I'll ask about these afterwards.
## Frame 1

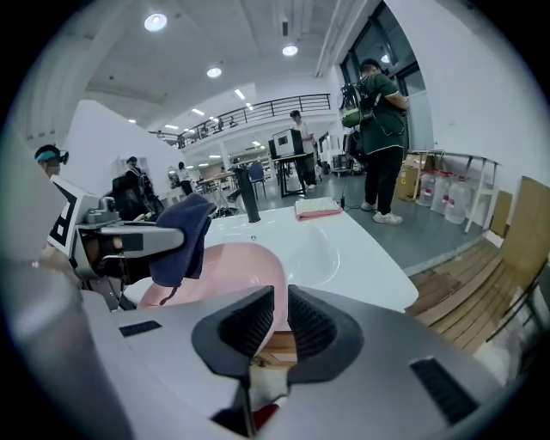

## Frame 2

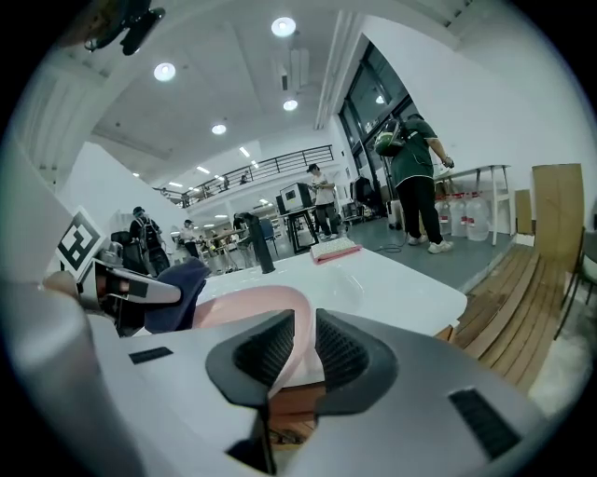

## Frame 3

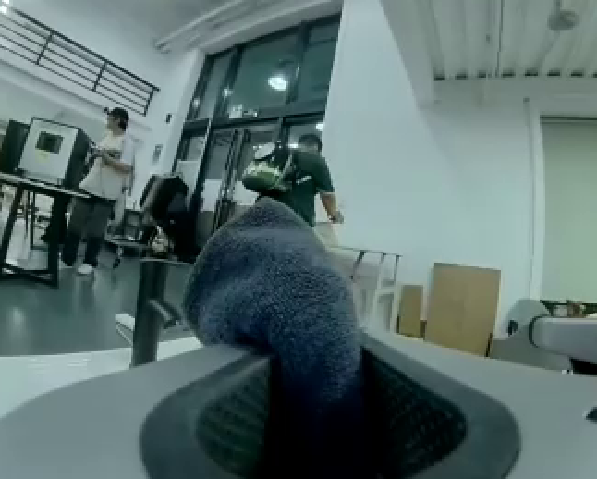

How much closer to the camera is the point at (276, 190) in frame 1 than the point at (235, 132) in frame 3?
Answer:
1.3m
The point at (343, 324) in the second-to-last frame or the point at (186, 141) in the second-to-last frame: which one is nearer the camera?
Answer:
the point at (343, 324) in the second-to-last frame
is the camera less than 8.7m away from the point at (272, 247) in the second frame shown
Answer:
yep
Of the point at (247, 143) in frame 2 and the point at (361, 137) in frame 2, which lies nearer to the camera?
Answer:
the point at (361, 137) in frame 2
